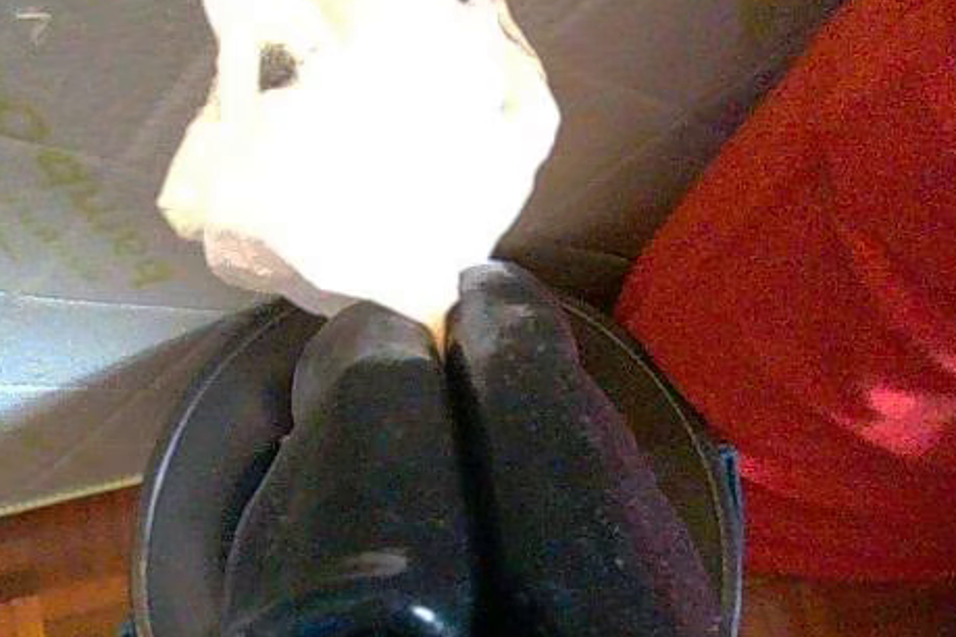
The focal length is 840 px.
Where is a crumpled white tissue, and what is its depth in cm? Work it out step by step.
Position in the image: (367, 144)
Edges: (212, 80), (551, 149)
Size in pixels = √((551 − 212)² + (149 − 80)²) = 346 px
Physical size ≈ 4.2 cm
Distance = focal length × physical size / size in pixels = 840 × 4.2 / 346 = 10.2 cm
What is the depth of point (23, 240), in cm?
32.0
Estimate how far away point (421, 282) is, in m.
0.094
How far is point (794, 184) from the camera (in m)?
0.268
